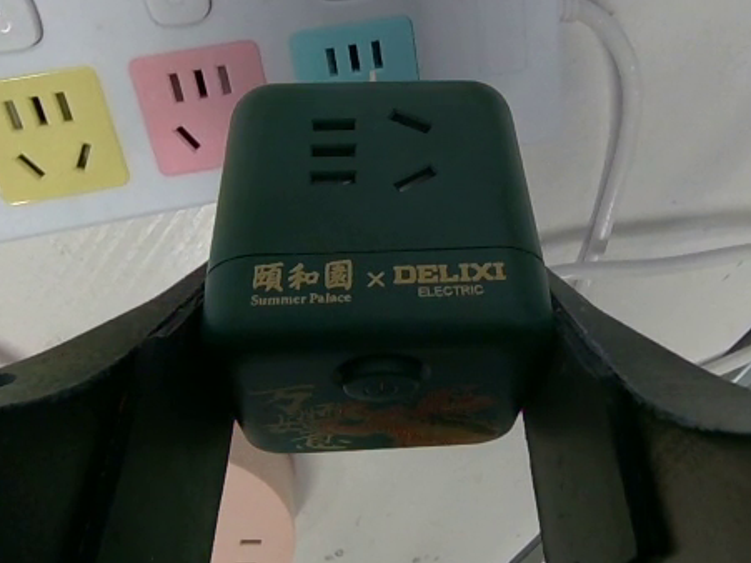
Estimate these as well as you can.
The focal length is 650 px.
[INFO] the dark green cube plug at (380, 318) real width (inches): 2
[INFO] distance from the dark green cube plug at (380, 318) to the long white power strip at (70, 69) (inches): 5
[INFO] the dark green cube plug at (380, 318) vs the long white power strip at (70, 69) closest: dark green cube plug
